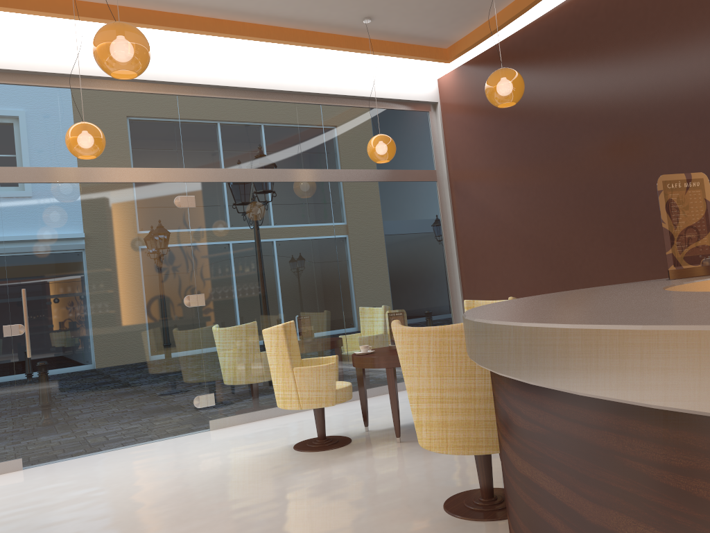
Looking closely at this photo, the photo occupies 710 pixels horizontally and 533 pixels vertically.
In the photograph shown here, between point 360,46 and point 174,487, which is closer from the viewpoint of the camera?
point 174,487

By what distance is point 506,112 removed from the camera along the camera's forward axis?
6832 millimetres

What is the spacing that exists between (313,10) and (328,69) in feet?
3.52

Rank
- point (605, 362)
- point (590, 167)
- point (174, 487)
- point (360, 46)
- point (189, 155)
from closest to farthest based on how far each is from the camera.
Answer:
point (605, 362)
point (174, 487)
point (590, 167)
point (189, 155)
point (360, 46)

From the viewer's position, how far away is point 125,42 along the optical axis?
3.22 m

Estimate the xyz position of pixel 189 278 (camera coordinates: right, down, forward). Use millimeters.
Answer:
(-1653, 121, 6147)

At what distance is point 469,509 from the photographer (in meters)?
3.18

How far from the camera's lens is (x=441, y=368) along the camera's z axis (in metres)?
2.98

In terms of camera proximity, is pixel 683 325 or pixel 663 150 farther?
pixel 663 150

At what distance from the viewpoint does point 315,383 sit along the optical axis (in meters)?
4.70

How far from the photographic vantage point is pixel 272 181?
6.68m

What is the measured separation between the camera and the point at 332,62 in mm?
7098

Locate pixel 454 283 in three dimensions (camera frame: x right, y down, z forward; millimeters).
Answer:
(1257, 215, 7771)

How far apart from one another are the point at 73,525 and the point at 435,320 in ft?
15.8

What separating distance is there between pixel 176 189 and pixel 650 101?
4441 millimetres

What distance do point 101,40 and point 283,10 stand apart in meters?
3.12

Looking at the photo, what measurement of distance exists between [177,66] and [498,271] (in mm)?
4130

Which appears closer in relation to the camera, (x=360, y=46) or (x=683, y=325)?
(x=683, y=325)

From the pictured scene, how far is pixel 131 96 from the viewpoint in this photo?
19.8 ft

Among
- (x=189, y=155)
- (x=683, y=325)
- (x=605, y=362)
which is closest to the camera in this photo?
(x=683, y=325)

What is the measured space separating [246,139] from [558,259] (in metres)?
3.51

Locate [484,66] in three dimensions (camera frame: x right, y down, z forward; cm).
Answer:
(149, -231, 709)

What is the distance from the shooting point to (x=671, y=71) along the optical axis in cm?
498
